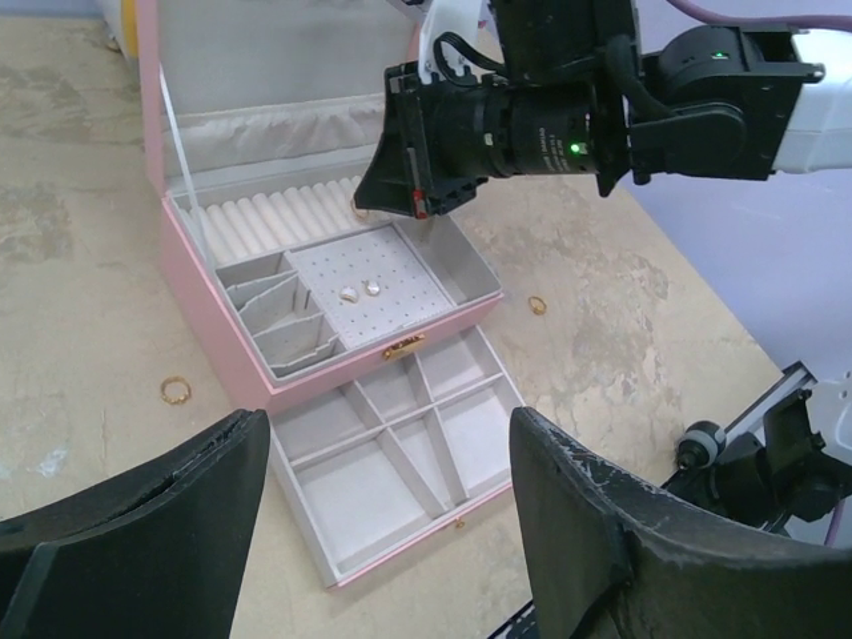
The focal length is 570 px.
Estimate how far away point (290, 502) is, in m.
0.396
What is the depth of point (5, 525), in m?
0.073
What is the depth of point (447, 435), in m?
0.458
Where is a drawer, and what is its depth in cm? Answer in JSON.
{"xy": [390, 455], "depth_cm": 44.6}
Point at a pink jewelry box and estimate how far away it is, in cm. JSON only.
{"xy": [265, 252], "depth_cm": 42.5}
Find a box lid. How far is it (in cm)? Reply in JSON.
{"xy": [269, 65], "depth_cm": 41.3}
